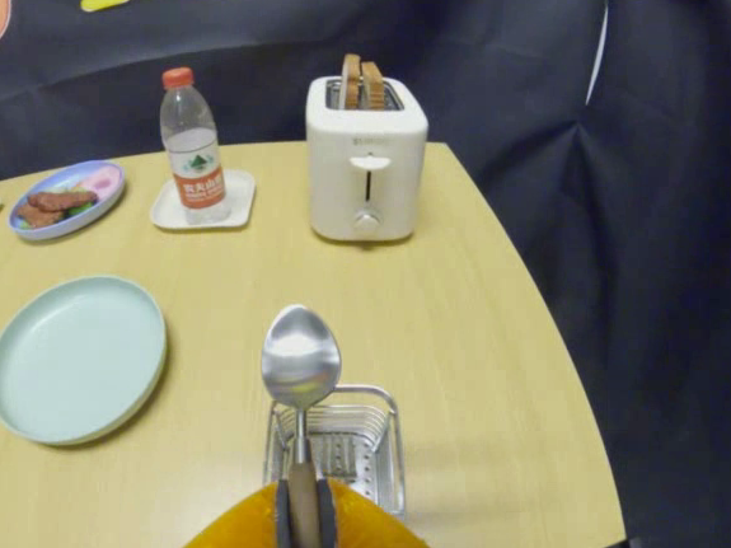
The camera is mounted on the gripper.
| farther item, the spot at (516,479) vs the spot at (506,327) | the spot at (506,327) |
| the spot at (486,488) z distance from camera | 28 centimetres |
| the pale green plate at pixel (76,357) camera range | 33 centimetres |
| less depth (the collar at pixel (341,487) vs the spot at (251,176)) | no collar visible |
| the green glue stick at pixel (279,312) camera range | green glue stick not visible |
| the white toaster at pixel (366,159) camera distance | 39 centimetres |
